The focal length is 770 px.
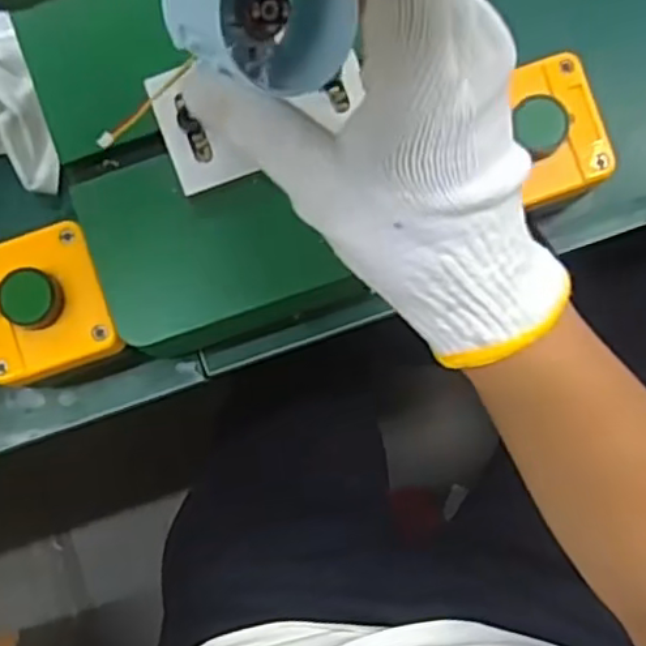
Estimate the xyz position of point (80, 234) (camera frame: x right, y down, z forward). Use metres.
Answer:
(-0.120, -0.042, 0.387)

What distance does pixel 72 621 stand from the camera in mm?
1124

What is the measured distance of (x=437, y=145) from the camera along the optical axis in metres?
0.251

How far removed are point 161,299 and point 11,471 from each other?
3.255 feet

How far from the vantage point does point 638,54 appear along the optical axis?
0.466m

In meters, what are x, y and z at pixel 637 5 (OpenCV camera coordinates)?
(0.184, -0.182, 0.467)

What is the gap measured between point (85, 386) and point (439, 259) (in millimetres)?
244

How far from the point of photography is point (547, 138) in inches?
15.18

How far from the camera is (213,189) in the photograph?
37.7 cm

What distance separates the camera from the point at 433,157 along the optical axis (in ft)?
0.830

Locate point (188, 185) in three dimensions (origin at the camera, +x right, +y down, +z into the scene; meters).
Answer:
(-0.064, -0.064, 0.375)

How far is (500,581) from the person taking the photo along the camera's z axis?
570mm

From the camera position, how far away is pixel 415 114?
0.805ft

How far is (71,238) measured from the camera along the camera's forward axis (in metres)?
0.387

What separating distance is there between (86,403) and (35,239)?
3.92 inches

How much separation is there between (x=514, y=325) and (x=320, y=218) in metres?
0.085
